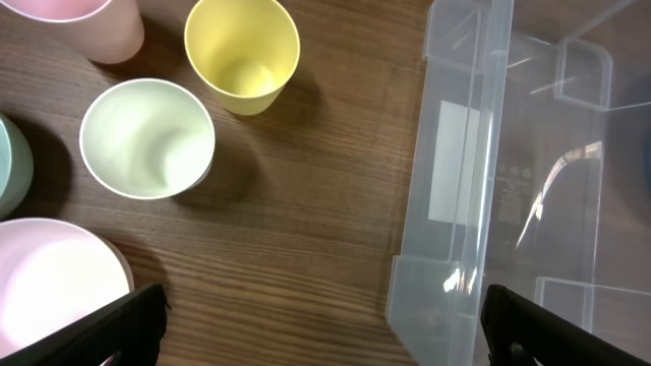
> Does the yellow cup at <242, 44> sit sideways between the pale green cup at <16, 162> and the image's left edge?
no
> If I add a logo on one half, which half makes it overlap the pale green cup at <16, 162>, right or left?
left
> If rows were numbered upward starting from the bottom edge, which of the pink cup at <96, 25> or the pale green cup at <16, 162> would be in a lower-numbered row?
the pale green cup
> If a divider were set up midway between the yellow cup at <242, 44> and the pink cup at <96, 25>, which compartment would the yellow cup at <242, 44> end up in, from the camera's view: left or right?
right
